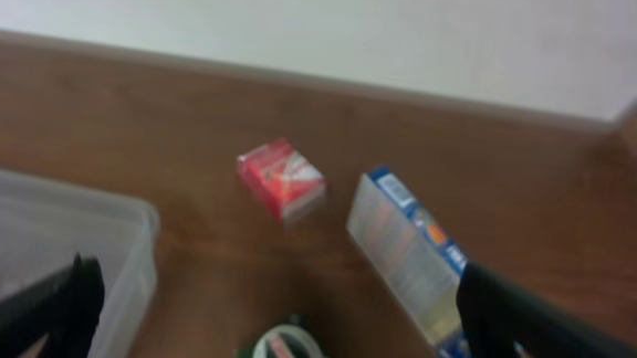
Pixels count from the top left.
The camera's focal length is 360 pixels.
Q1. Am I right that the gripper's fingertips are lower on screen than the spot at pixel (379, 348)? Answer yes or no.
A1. No.

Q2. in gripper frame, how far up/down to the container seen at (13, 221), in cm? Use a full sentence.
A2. The up/down move of the end effector in its own frame that lines it up with the container seen at (13, 221) is 13.8 cm down.

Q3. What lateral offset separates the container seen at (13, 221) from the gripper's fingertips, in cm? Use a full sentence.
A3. In the left-right direction, the container seen at (13, 221) is displaced from the claw by 27.2 cm left.

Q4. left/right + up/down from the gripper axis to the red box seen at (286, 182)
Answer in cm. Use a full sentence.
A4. In the gripper frame, pointing the fingers straight at the red box seen at (286, 182) calls for a shift of 0.6 cm right and 11.7 cm down.

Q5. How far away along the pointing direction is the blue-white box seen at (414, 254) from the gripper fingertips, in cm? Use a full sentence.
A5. Moving straight along its axis, the tool tip reaches the level of the blue-white box seen at (414, 254) after 17.1 cm.

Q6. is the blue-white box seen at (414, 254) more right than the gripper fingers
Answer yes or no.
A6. Yes

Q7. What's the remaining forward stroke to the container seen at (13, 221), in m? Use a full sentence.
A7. The approach-axis offset between the TCP and the container seen at (13, 221) is 0.228 m.

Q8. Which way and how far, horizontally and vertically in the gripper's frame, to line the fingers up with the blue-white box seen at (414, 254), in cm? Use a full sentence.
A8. In the tool frame, pointing the fingers straight at the blue-white box seen at (414, 254) calls for a shift of 11.3 cm right and 13.0 cm down.

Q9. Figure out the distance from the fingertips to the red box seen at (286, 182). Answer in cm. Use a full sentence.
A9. The red box seen at (286, 182) is located 29.9 cm from the end effector's fingertips.

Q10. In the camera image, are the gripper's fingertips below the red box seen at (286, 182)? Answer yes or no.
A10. Yes.

